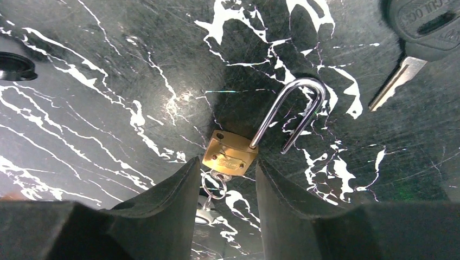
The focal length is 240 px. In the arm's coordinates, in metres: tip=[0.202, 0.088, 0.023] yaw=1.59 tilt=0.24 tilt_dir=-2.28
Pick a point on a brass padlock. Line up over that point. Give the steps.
Brass padlock: at (232, 151)
Spot straight below the gripper: (218, 160)
Gap right in the picture ~ 0.009 m
Gap up in the picture ~ 0.011 m
Picture right, in the arm's axes = (cos(yaw), sin(yaw)) = (cos(1.59), sin(1.59)) = (-0.019, 1.000)
Picture up, in the arm's axes = (-sin(yaw), cos(yaw)) = (-1.000, -0.019)
Move = gap right * picture right + gap up * picture up = 0.009 * (-0.019, 1.000) + 0.011 * (-1.000, -0.019) = (-0.011, 0.009) m
Goal = tip + move = (0.202, 0.088) + (-0.011, 0.009) = (0.191, 0.097) m
Distance to move = sqrt((-0.011)**2 + 0.009**2) = 0.014 m
Lined up before the move (within 0.02 m)? 0.014 < 0.02, so yes
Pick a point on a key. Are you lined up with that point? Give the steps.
Key: at (423, 21)
Spot straight below the gripper: (218, 160)
Gap right in the picture ~ 0.082 m
Gap up in the picture ~ 0.085 m
Picture right, in the arm's axes = (cos(yaw), sin(yaw)) = (cos(1.59), sin(1.59)) = (-0.019, 1.000)
Picture up, in the arm's axes = (-sin(yaw), cos(yaw)) = (-1.000, -0.019)
Move = gap right * picture right + gap up * picture up = 0.082 * (-0.019, 1.000) + 0.085 * (-1.000, -0.019) = (-0.087, 0.080) m
Goal = tip + move = (0.202, 0.088) + (-0.087, 0.080) = (0.115, 0.168) m
Distance to move = sqrt((-0.087)**2 + 0.080**2) = 0.118 m
Lined up (within 0.02 m)? 0.118 >= 0.02, so no
